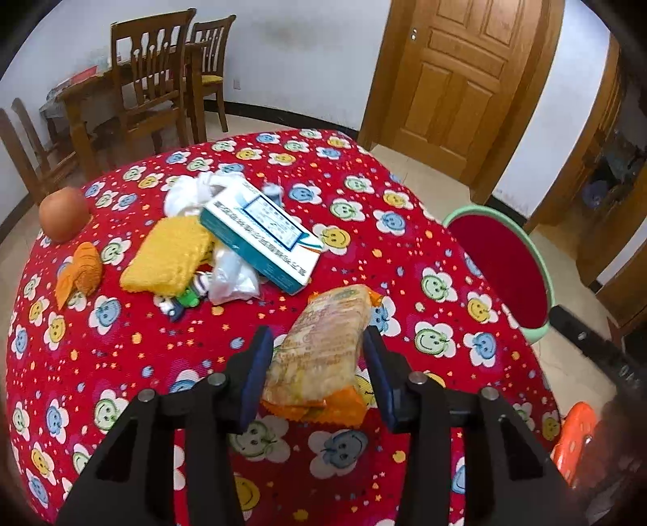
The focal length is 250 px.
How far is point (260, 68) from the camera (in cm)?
138.9
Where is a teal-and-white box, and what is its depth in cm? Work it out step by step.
Location: (263, 239)
Opposite edges: (216, 196), (311, 274)
Apparent span = sqrt((311 - 216)^2 + (274 - 196)^2) = 123 px
Actual span: about 8.8 cm
Distance = focal length * actual span / apparent span = 250 * 8.8 / 123 = 17.9 cm
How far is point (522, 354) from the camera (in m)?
0.17
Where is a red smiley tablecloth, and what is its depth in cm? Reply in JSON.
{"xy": [404, 251], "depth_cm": 23.1}
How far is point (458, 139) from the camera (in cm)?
135.6
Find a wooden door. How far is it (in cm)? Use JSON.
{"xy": [457, 81], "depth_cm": 107.3}
